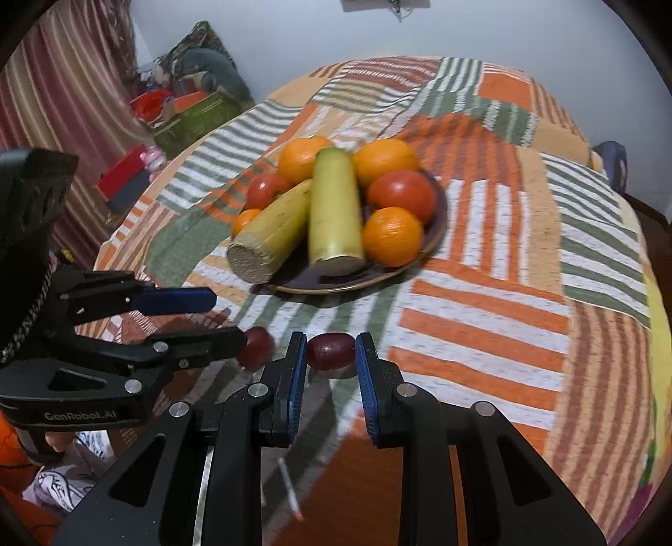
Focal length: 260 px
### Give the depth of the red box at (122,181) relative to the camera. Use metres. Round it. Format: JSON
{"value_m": 0.73}

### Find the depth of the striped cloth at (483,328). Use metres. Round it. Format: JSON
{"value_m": 0.13}

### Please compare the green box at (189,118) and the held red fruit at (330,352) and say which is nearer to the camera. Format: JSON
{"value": "held red fruit"}

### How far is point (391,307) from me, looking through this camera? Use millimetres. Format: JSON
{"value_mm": 155}

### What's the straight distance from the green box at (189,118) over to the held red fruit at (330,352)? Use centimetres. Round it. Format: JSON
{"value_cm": 153}

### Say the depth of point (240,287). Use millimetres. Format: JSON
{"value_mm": 195}

